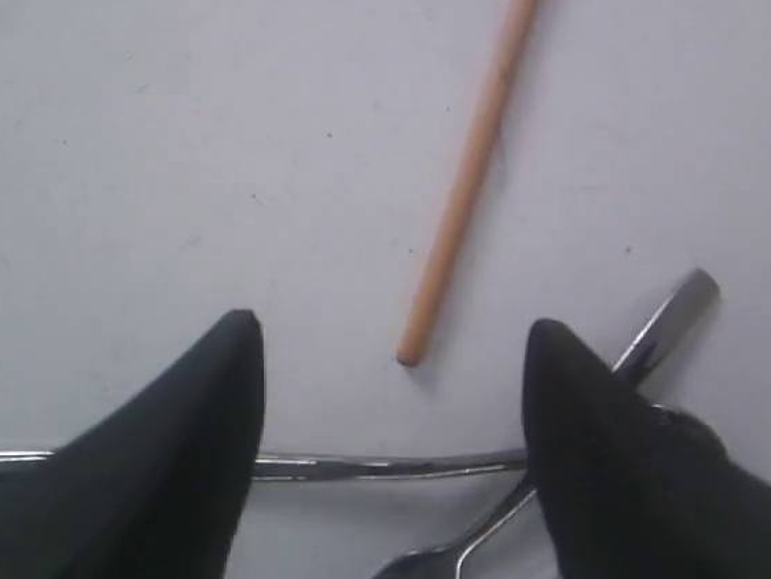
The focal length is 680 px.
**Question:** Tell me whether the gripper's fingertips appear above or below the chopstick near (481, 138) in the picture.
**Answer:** below

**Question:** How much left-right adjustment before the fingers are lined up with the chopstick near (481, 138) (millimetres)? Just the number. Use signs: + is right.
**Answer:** +22

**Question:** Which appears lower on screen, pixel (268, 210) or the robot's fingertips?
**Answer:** the robot's fingertips

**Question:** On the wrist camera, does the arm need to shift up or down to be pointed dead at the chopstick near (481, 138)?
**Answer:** up

